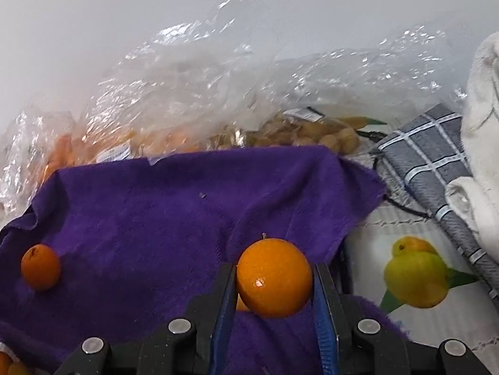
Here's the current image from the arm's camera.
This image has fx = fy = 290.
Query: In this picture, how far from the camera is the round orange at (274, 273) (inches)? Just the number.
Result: 4.1
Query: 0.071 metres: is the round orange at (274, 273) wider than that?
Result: no
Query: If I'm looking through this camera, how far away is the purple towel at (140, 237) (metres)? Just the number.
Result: 0.237
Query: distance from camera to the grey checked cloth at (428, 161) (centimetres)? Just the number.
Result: 22.3
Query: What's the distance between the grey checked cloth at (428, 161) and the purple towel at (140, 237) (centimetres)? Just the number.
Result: 26.0
